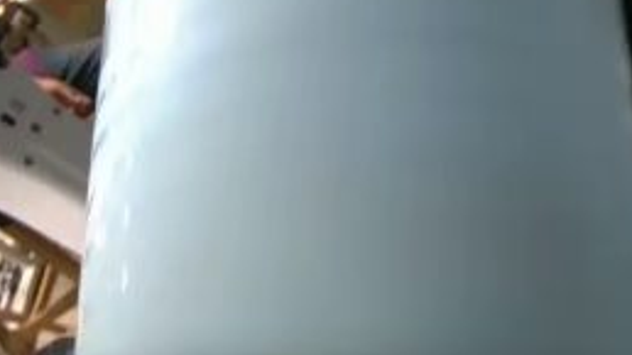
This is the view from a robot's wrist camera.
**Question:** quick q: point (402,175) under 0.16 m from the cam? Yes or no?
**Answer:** yes

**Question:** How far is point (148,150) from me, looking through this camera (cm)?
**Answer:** The depth of point (148,150) is 8.2 cm.

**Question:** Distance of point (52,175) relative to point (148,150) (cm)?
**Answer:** The real-world distance between point (148,150) and point (52,175) is approximately 37.0 cm.

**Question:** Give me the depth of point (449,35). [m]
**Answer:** The camera sees point (449,35) at a depth of 0.078 m.

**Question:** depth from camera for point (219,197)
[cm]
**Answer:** The camera sees point (219,197) at a depth of 7.5 cm.

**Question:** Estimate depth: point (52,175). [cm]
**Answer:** From the viewpoint of this photo, point (52,175) is 43.1 cm away.

